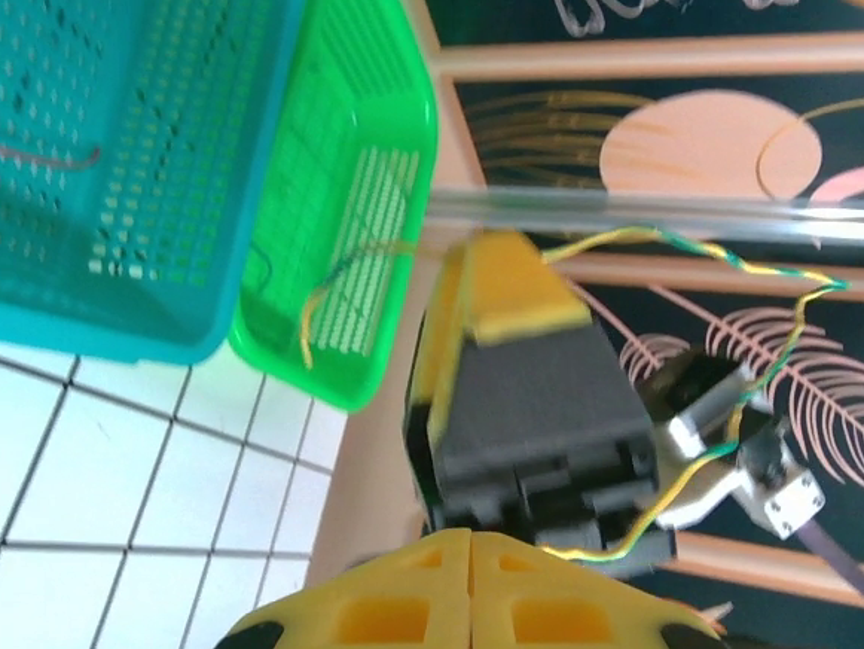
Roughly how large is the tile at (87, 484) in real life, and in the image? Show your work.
Real size ≈ 9.2 cm
Endpoints: (67, 540), (116, 406)
Size in the image = √((116 − 67)² + (540 − 406)²) = 143 px
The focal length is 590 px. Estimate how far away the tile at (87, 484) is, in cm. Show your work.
Depth = focal length × real size / size in the image = 590 × 9.2 / 143 = 38.0 cm
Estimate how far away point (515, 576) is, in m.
0.075
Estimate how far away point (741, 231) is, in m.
0.770
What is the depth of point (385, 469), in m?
0.778
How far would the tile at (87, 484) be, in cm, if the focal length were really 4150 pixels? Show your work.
Depth = focal length × real size / size in the image = 4150 × 9.2 / 143 = 267.0 cm
